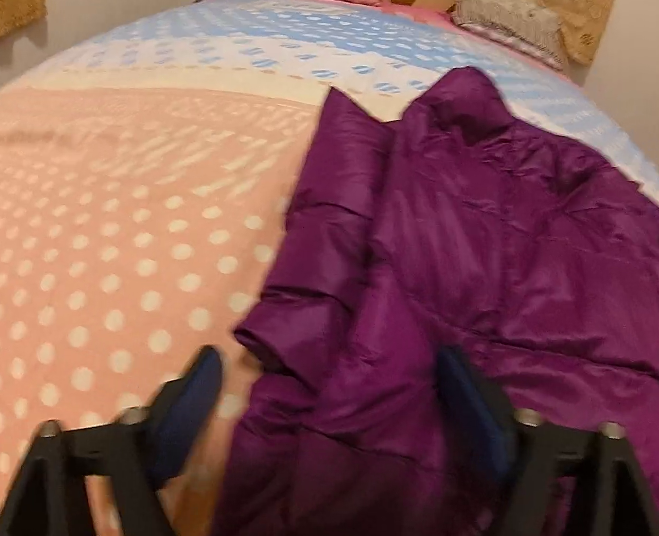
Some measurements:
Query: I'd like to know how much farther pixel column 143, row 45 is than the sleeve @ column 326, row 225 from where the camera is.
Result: 275 mm
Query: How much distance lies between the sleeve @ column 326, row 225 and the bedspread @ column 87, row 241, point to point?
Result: 121 mm
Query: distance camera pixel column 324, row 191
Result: 129 mm
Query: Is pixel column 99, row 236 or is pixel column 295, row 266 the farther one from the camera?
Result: Pixel column 99, row 236
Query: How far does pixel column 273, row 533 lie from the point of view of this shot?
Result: 67 mm
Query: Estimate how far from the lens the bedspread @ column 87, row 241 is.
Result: 132 mm
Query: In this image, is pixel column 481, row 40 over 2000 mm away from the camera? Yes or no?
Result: No
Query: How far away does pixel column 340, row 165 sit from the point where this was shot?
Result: 135 mm
